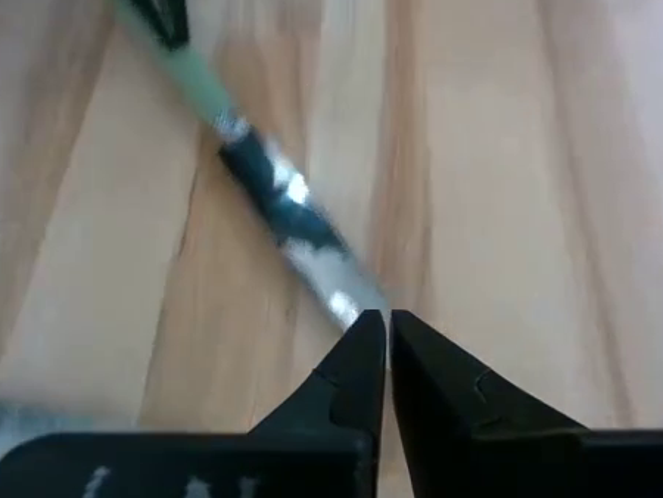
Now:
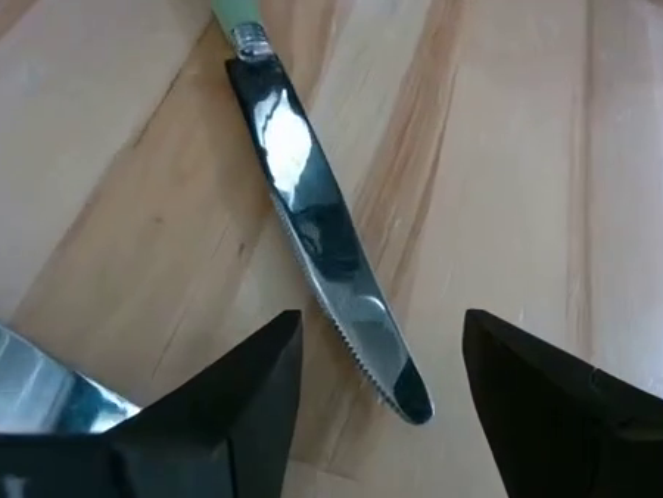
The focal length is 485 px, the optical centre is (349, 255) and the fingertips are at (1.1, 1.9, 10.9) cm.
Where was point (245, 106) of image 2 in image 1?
[254, 194]
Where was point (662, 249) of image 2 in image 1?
[653, 186]
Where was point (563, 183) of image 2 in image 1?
[547, 159]
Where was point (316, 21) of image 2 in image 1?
[288, 87]
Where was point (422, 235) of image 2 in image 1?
[432, 253]
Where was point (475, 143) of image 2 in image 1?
[458, 153]
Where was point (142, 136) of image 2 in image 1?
[182, 245]
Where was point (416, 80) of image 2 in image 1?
[390, 111]
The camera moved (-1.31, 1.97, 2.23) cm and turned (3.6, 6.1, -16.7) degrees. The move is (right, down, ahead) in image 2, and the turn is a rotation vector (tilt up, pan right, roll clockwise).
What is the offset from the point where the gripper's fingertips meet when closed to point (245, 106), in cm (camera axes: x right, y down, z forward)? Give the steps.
Match in image 1: (254, 194)
Lens distortion: small
With the camera's turn undone = (254, 194) rotated by (-3.6, -6.1, 16.7) degrees = (218, 191)
Shift in y = 191 - 106 = 85 px
Pixels from centre = 191 - 255 = -64 px
Depth = (focal length * move down - pixels from centre * move ahead) / shift = (485 * 1.97 - (-64) * 2.23) / 85 = (955.45 - (-142.72)) / 85 = 1098.17 / 85 = 12.9 cm
Right of the camera = (x - centre x) * depth / focal length = (245 - 349) * 12.9 / 485 = -2.8 cm
Down from the camera = (y - centre y) * depth / focal length = (106 - 255) * 12.9 / 485 = -4.0 cm
Offset = (right, down, depth) - fingertips = (-2.8, -4.0, 12.9) - (1.1, 1.9, 10.9) = (-3.9, -5.9, 2.0) cm
Between the fingers? no
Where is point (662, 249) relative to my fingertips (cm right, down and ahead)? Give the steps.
Match in image 1: (653, 186)
Lens distortion: small
With the camera's turn undone = (653, 186) rotated by (-3.6, -6.1, 16.7) degrees = (588, 297)
Shift in x = 588 - 662 = -74 px
Pixels from centre = 588 - 349 = 239 px
Depth = (focal length * move right - pixels from centre * move ahead) / shift = (485 * (-1.31) - 239 * 2.23) / (-74) = (-635.35 - 532.97) / (-74) = -1168.32 / (-74) = 15.8 cm
Right of the camera = (x - centre x) * depth / focal length = (662 - 349) * 15.8 / 485 = 10.2 cm
Down from the camera = (y - centre y) * depth / focal length = (249 - 255) * 15.8 / 485 = -0.2 cm
Offset = (right, down, depth) - fingertips = (10.2, -0.2, 15.8) - (1.1, 1.9, 10.9) = (9.1, -2.1, 4.9) cm
Between the fingers? no
